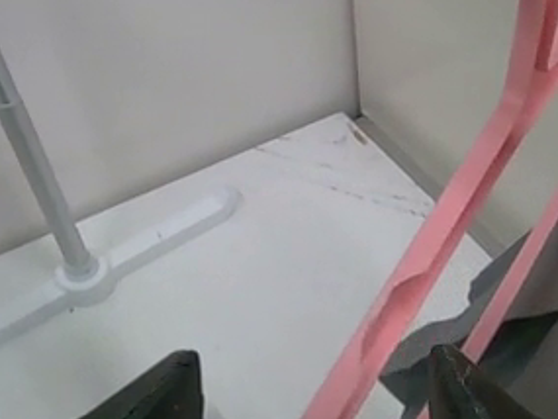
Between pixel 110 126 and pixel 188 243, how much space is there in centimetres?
15.4

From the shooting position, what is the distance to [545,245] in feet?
0.979

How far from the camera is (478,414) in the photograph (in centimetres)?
10.1

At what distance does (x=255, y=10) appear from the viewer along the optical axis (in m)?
0.867

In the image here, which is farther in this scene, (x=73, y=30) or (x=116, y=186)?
(x=116, y=186)

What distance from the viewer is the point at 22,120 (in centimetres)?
67.0

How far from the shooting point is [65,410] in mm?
733

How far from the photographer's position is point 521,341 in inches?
11.13

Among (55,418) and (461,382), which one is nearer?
(461,382)

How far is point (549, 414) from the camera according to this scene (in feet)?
0.762

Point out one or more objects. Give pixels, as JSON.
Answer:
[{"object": "hanger", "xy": [553, 6]}]

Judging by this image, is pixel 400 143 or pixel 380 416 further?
pixel 400 143

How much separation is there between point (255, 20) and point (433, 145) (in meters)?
0.243

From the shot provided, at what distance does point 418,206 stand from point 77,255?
37.3cm

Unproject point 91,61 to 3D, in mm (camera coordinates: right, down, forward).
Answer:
(-189, -149, 815)

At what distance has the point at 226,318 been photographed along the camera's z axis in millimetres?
791

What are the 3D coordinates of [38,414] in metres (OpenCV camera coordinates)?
(-0.225, 0.192, 0.732)

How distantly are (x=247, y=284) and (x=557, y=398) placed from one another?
1.951ft
